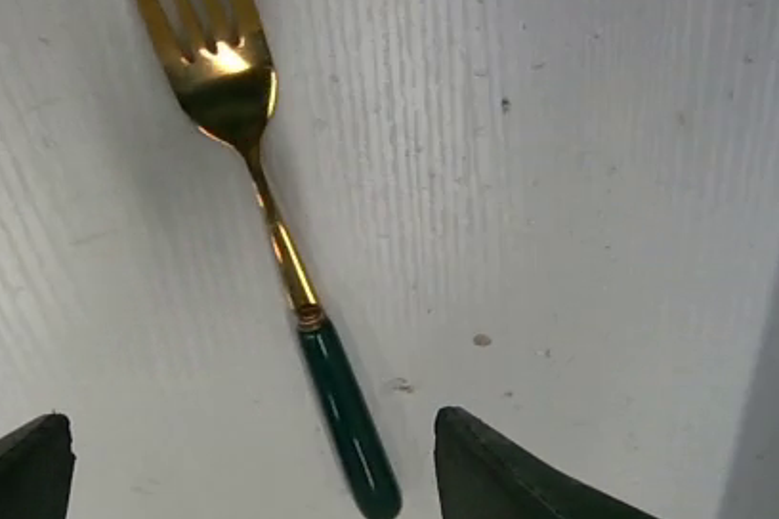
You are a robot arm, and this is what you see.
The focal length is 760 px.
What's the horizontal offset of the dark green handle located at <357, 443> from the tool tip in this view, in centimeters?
3.0 right
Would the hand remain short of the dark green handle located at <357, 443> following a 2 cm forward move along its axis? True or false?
True
